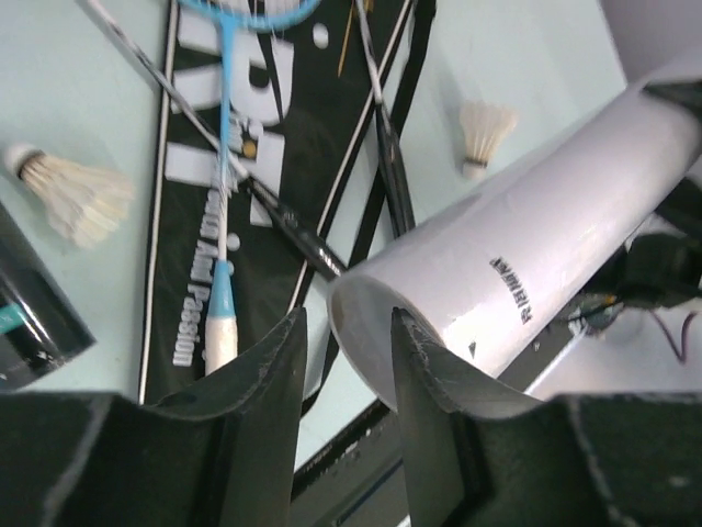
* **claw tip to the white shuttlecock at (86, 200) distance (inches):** 10
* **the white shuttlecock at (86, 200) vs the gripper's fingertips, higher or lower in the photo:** higher
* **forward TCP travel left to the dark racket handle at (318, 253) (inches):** 7
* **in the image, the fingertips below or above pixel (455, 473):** above
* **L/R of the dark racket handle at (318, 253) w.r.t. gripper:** left
